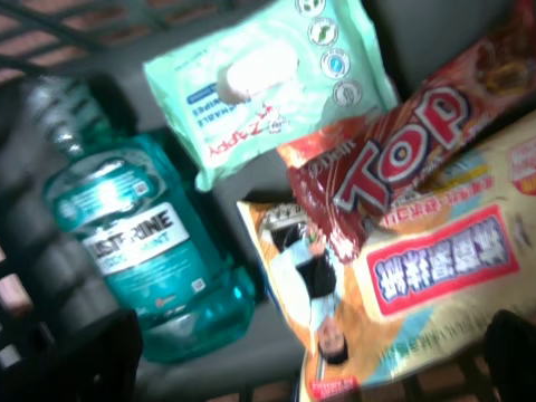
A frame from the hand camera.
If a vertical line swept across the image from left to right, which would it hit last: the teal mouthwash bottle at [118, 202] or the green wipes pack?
the green wipes pack

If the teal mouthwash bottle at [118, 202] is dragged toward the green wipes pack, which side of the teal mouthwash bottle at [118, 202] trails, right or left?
left

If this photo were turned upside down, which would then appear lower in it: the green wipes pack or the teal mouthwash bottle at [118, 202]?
the green wipes pack

